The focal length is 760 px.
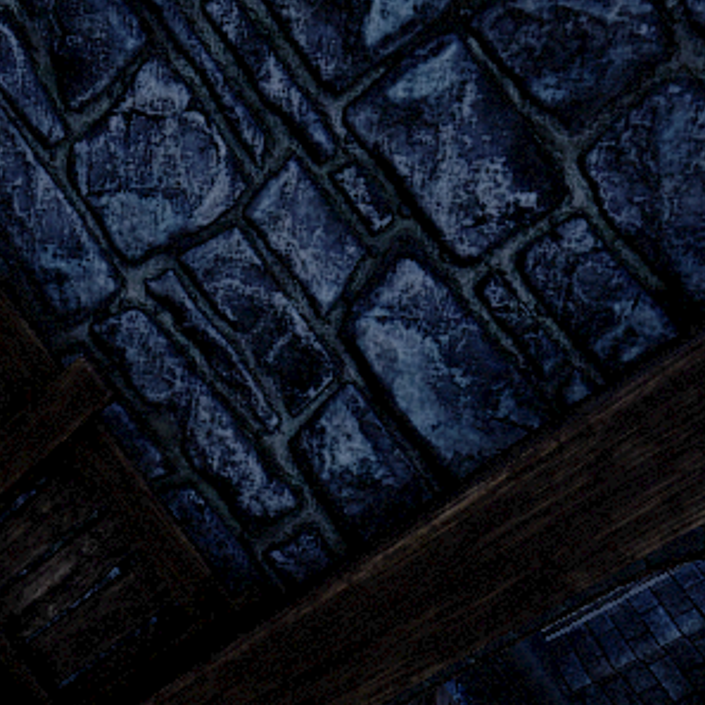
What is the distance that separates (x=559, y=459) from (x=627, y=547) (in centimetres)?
28

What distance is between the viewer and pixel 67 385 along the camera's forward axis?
2.38m

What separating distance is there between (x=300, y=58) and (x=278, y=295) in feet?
2.13

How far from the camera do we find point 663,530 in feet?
6.57

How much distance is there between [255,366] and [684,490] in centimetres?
121

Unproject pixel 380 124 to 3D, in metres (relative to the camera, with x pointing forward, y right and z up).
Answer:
(2.33, 0.05, 0.61)

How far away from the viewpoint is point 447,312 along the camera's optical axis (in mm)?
2319

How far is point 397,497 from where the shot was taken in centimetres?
234

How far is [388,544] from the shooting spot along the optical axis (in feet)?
6.89

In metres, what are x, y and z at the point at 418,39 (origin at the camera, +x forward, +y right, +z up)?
(2.32, 0.15, 0.81)

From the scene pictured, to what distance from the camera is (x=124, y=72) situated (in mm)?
2421

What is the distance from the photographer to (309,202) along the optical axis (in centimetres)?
236

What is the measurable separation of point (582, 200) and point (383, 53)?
0.67 m

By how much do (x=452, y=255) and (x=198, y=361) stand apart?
81 cm

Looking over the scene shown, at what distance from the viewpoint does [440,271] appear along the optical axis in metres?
2.32

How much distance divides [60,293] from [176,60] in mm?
781

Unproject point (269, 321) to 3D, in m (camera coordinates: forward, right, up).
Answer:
(2.38, -0.27, 0.08)

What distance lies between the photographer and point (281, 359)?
2.38 m
